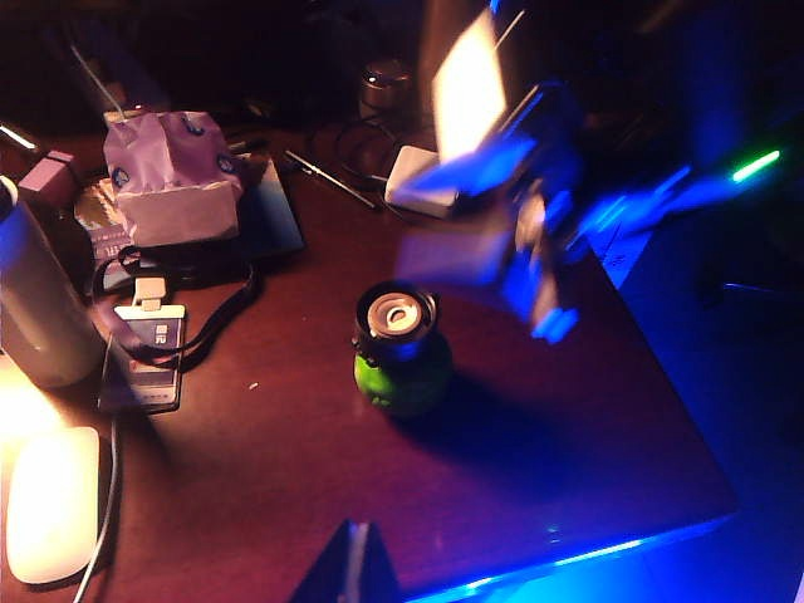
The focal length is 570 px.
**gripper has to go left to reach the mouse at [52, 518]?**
yes

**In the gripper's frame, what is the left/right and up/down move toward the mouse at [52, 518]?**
left by 0.248 m, down by 0.250 m

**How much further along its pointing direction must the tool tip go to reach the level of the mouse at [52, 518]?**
0.213 m

